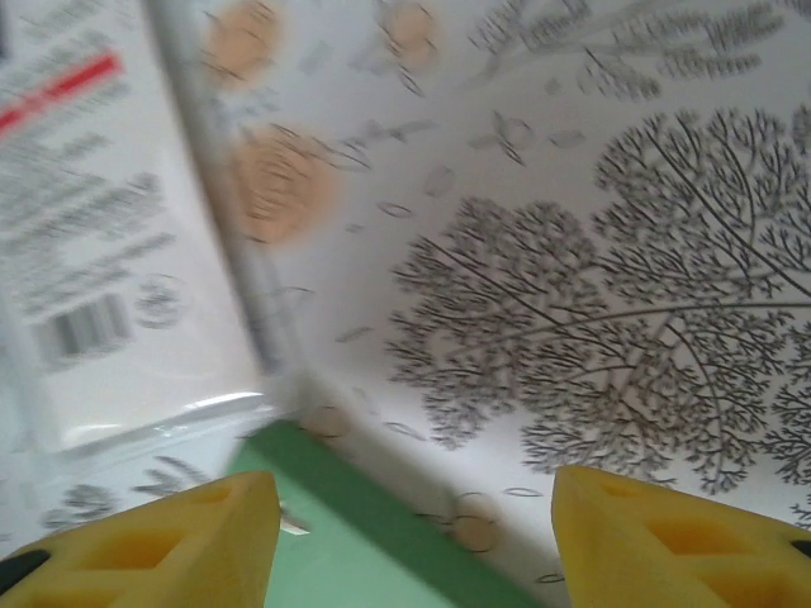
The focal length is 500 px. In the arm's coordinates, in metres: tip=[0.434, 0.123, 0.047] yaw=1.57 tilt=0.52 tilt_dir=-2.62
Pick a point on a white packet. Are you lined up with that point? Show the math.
White packet: at (89, 253)
Spot straight below the gripper: (444, 452)
Error right in the image ≈ -0.094 m
Error up in the image ≈ 0.051 m
Image right, in the arm's axes = (cos(yaw), sin(yaw)) = (cos(1.57), sin(1.57)) = (0.001, 1.000)
Image up, in the arm's axes = (-sin(yaw), cos(yaw)) = (-1.000, 0.001)
Move = error right · image right + error up · image up = -0.094 · (0.001, 1.000) + 0.051 · (-1.000, 0.001) = (-0.051, -0.094) m
Target = tip + move = (0.434, 0.123) + (-0.051, -0.094) = (0.383, 0.029) m
Distance to move = √((-0.051)² + (-0.094)²) = 0.107 m
Lined up (within 0.02 m)? 0.107 ≥ 0.02, so no
